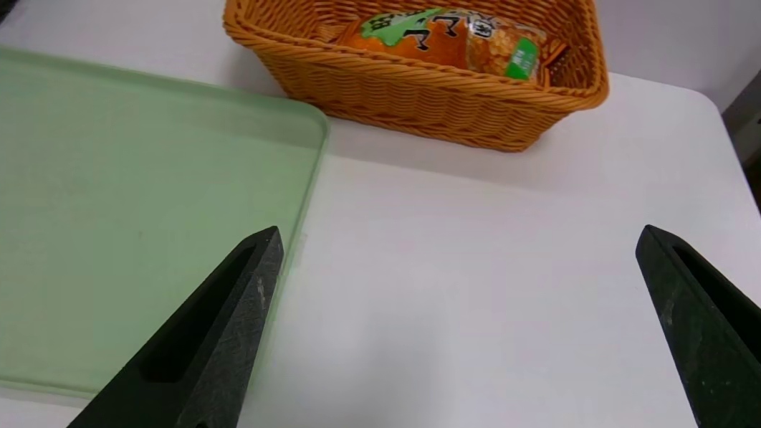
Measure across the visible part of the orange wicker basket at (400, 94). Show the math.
Actual span ~ 26.4 cm
Edge pixels: (273, 75), (607, 75)
Span in pixels = 607 - 273 = 334 px
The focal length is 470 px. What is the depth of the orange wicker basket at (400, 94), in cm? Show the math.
Distance = focal length * actual span / span in pixels = 470 * 26.4 / 334 = 37.1 cm
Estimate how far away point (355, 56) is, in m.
0.33
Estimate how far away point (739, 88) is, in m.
0.53
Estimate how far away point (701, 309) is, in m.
0.09
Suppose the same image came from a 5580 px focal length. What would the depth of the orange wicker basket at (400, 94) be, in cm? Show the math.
Distance = focal length * actual span / span in pixels = 5580 * 26.4 / 334 = 441.1 cm
